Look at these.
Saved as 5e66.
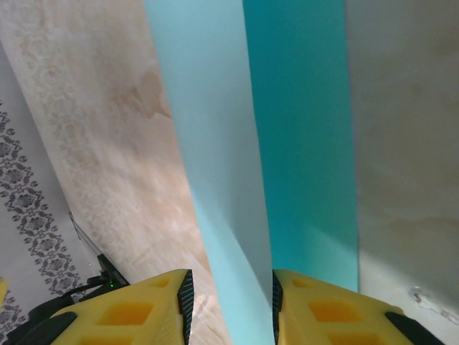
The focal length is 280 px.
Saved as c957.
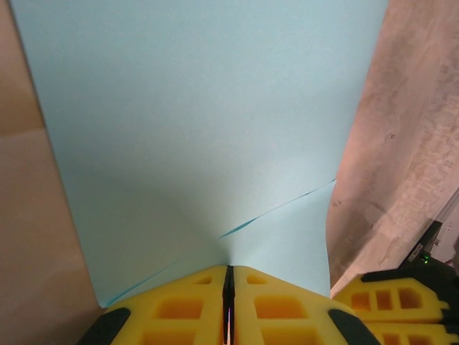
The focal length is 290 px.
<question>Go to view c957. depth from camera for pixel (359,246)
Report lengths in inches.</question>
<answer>8 inches</answer>
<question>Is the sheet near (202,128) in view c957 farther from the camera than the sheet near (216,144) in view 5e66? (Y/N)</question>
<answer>N</answer>
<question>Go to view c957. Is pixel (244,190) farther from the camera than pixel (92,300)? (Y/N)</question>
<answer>Y</answer>
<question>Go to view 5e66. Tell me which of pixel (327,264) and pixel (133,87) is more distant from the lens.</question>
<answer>pixel (133,87)</answer>
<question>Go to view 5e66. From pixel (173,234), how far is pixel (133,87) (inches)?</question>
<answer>4 inches</answer>
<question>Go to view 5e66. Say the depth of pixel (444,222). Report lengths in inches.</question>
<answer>3 inches</answer>
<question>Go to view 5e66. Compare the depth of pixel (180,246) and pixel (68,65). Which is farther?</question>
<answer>pixel (68,65)</answer>
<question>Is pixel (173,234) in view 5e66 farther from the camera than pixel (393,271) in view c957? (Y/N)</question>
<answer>Y</answer>
